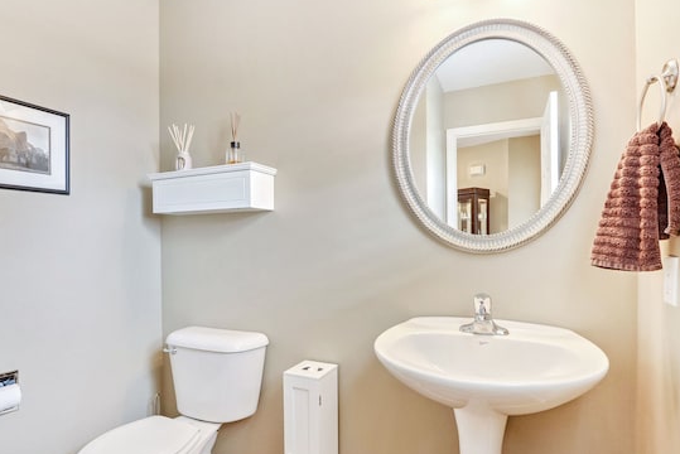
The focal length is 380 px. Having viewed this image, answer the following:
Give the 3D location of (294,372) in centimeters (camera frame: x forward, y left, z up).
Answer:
(153, 18, -59)

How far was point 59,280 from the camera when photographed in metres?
1.65

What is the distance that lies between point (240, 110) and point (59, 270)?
109 cm

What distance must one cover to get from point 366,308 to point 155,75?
173 centimetres

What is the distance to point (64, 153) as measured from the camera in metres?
1.69

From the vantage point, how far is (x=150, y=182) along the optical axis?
81.7 inches

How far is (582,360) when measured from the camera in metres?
1.04

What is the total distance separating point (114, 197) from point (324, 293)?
3.82 feet

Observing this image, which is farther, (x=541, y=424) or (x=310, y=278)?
(x=310, y=278)

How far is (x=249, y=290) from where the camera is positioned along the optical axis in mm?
1861

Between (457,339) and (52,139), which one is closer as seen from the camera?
(457,339)

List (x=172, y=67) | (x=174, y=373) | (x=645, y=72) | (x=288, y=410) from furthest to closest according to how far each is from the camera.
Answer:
(x=172, y=67)
(x=174, y=373)
(x=288, y=410)
(x=645, y=72)

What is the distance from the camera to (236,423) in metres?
1.88

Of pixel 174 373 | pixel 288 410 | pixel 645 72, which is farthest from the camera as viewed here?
pixel 174 373

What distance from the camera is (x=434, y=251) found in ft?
4.84

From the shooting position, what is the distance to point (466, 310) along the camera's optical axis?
4.66 feet

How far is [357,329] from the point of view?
1.60m

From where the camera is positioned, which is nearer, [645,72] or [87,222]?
[645,72]

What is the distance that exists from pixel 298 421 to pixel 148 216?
1334 mm

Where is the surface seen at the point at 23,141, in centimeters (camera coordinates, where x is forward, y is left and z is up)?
(156, 129, 34)

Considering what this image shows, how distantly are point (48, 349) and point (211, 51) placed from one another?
1595 mm

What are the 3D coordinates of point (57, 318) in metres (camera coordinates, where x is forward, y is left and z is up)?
(1.64, 1.22, -0.40)

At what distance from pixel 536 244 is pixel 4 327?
202cm
